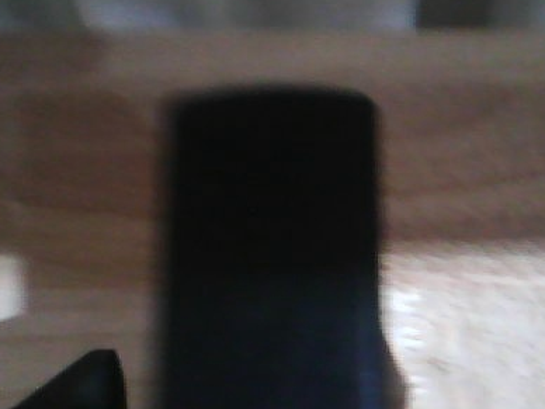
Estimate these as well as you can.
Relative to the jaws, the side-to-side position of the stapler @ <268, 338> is 0.5 inches to the left.
